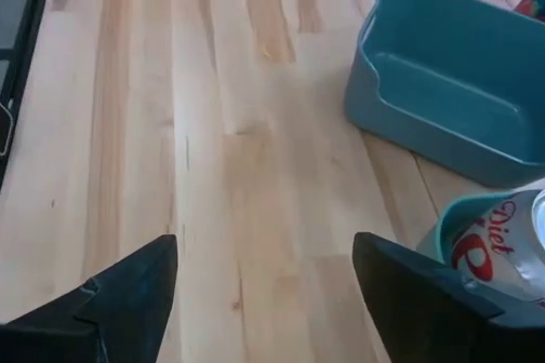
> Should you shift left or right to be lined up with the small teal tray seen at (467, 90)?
The small teal tray seen at (467, 90) is positioned to the gripper's right.
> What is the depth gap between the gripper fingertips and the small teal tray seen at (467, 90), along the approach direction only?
The forward distance from the fingertips along the gripper's pointing direction to the small teal tray seen at (467, 90) is 291 millimeters.
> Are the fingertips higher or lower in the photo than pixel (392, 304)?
In the photo, the fingertips appear higher than pixel (392, 304).
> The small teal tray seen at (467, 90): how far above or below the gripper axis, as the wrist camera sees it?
Viewed through the wrist-mounted camera, the small teal tray seen at (467, 90) is displaced vertically from the gripper's boresight by 29 millimeters up.
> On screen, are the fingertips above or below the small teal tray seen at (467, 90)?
In the shot, the fingertips are below the small teal tray seen at (467, 90).
